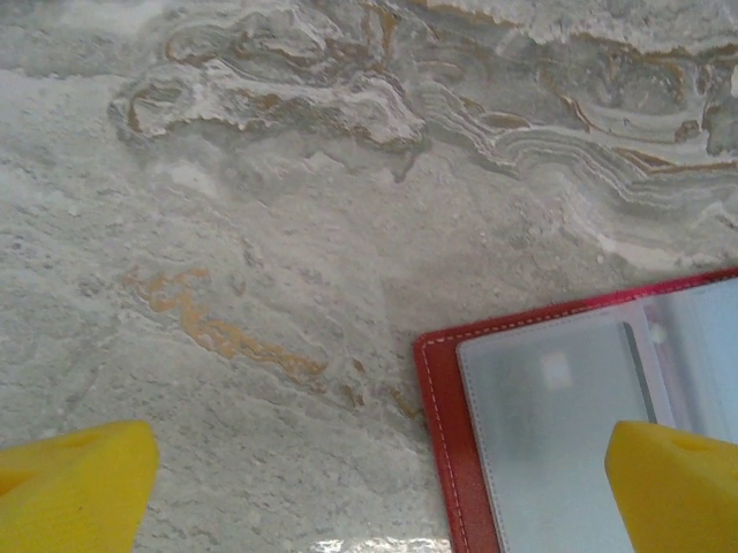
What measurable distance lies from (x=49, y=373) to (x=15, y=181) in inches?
2.53

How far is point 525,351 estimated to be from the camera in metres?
0.146

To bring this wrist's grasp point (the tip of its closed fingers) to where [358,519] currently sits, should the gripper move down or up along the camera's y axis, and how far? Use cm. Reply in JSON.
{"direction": "down", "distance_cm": 4.2}

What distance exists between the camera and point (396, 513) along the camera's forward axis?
0.469ft

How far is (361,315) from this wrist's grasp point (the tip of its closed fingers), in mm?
60

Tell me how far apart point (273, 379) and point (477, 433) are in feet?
0.219

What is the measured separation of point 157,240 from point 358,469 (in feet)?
0.324

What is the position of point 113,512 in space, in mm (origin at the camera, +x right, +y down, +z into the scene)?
(-47, 42, 80)

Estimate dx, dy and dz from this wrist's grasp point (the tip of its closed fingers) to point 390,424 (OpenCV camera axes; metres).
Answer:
(0.004, 0.012, 0.052)

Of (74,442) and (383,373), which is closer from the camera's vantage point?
(74,442)

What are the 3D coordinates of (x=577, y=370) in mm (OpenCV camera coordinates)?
(66, 31, 147)

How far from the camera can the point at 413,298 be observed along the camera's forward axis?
5.86 inches

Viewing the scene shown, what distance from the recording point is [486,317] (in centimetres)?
14.9

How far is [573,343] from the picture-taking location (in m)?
0.148

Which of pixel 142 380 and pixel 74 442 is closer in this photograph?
pixel 74 442

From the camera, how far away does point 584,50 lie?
6.25 inches

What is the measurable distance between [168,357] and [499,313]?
0.355 ft

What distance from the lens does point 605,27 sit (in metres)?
0.160

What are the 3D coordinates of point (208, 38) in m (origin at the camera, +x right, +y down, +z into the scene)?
(-0.057, -0.082, 0.154)

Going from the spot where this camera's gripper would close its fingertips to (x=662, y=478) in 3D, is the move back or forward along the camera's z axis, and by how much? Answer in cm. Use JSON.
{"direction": "back", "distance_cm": 1.7}

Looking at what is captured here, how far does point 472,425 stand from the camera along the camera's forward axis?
0.142m

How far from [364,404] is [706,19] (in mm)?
182

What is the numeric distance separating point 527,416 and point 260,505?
0.294 feet

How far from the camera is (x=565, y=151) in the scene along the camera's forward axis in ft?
0.510
